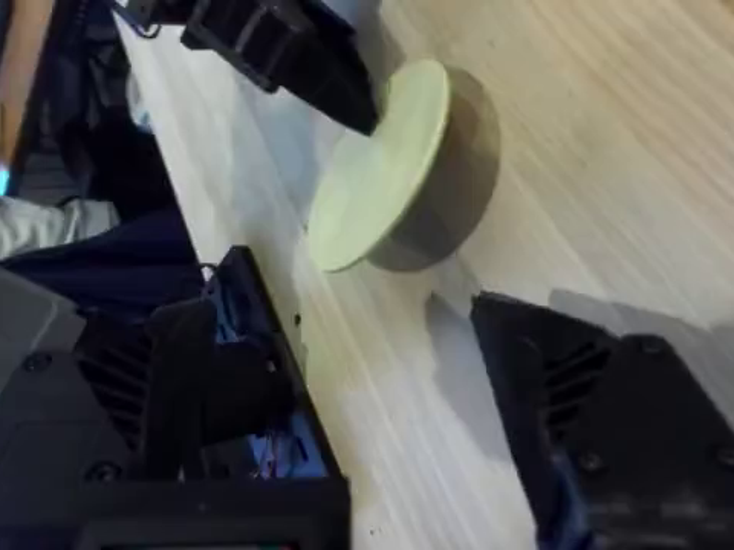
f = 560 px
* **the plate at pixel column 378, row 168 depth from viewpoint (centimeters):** 28.1
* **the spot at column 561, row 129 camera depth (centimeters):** 23.7
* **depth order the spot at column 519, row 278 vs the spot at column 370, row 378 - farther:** spot at column 370, row 378
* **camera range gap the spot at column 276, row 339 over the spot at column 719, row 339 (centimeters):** 17.3
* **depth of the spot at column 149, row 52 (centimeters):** 53.7
